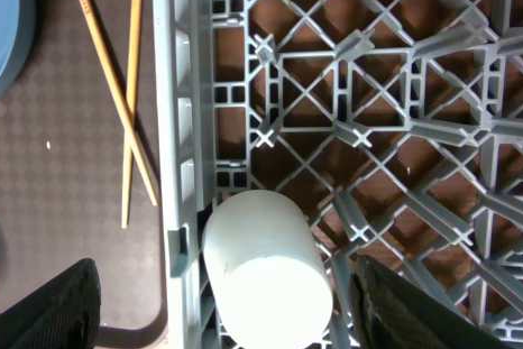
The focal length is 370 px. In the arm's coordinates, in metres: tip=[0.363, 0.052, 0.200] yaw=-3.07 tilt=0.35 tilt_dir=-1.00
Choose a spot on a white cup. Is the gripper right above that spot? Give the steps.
White cup: at (263, 263)
Spot straight below the gripper: (263, 170)
Offset right in the image ~ 0.007 m
Offset up in the image ~ -0.028 m
Image right, in the arm's axes = (cos(yaw), sin(yaw)) = (cos(-3.07), sin(-3.07)) = (-0.997, -0.072)
Image up, in the arm's axes = (-sin(yaw), cos(yaw)) = (0.072, -0.997)
Move = offset right * image right + offset up * image up = 0.007 * (-0.997, -0.072) + (-0.028) * (0.072, -0.997) = (-0.009, 0.027) m
Target = tip + move = (0.363, 0.052) + (-0.009, 0.027) = (0.354, 0.079) m
Distance to move = sqrt((-0.009)**2 + 0.027**2) = 0.028 m
Lined up (within 0.02 m)? 0.028 >= 0.02, so no
